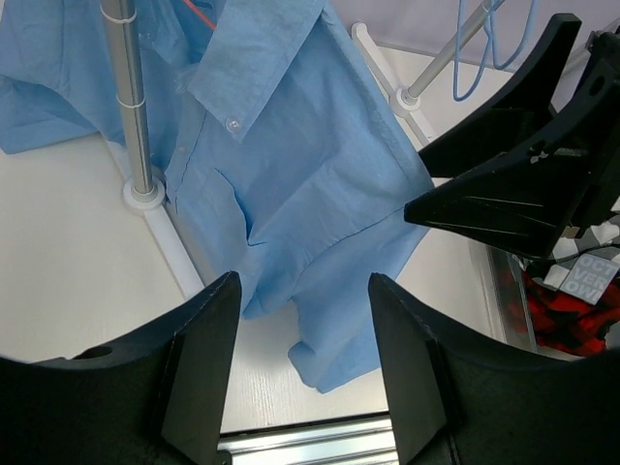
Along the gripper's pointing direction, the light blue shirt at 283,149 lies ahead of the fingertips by 0.16m.
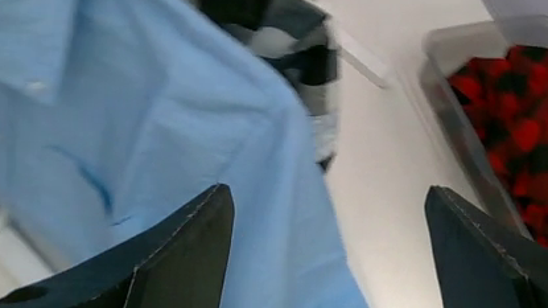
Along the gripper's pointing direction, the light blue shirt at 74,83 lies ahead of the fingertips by 0.16m.
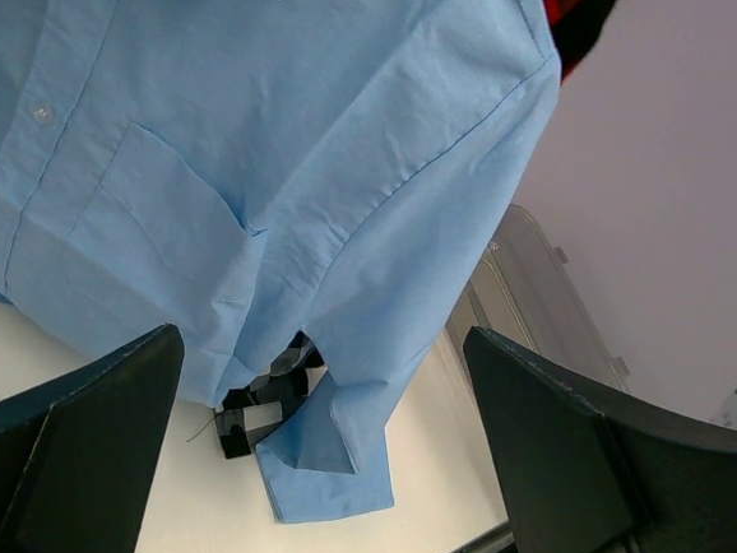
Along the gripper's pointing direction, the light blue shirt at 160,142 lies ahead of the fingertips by 0.14m.
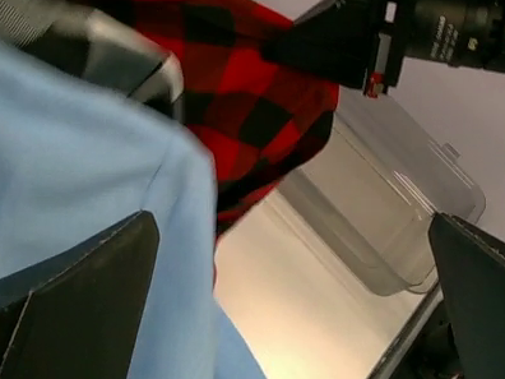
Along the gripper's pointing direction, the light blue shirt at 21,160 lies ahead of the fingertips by 0.04m.
